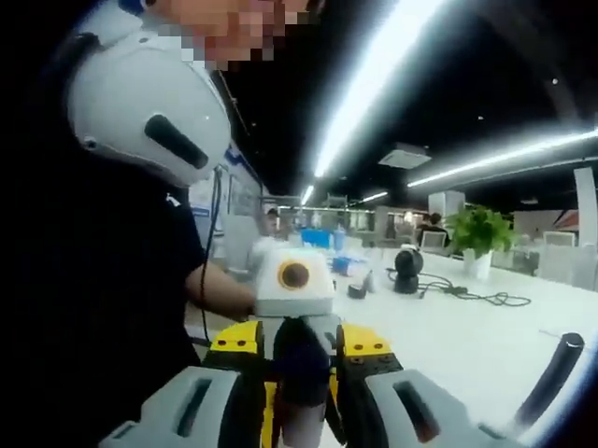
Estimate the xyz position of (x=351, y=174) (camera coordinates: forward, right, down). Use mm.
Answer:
(5155, 1177, -1525)

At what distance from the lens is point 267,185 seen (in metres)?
5.852

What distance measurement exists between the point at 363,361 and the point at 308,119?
325.3cm

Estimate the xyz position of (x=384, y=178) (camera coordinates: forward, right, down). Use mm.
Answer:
(4902, 2032, -1373)

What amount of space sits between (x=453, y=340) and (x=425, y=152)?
12.886 feet

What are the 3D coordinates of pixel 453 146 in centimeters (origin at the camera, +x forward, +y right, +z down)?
(265.8, 266.1, -154.2)

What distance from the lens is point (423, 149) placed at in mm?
3149

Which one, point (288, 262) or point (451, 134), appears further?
point (451, 134)

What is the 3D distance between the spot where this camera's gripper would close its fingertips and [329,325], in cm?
5.0

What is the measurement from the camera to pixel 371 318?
0.392 meters

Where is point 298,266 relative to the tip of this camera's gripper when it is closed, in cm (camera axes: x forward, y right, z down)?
(4.1, -2.0, -2.4)

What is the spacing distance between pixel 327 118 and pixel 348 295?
2.893 meters

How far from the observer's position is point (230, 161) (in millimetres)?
3232

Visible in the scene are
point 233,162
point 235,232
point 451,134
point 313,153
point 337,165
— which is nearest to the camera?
point 235,232

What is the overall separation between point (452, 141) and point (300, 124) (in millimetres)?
2723

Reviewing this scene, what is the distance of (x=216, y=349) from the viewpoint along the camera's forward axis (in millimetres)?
70

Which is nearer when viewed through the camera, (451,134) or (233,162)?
(451,134)

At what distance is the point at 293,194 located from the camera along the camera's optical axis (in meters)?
5.735

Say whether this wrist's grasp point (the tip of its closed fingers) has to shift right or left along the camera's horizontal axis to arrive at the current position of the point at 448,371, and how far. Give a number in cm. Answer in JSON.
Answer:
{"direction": "right", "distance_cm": 19.2}

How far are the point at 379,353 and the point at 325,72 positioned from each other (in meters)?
2.458

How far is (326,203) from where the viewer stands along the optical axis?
5.518 meters

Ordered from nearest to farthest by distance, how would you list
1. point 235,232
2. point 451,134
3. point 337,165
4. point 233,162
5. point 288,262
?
point 288,262
point 235,232
point 451,134
point 233,162
point 337,165

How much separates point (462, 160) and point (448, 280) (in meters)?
3.892

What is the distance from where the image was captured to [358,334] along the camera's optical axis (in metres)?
0.087

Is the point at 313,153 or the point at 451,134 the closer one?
the point at 451,134

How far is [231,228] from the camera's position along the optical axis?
1.218 meters

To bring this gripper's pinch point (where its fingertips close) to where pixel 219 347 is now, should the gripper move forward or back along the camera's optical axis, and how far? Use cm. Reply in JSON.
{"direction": "back", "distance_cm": 5.6}
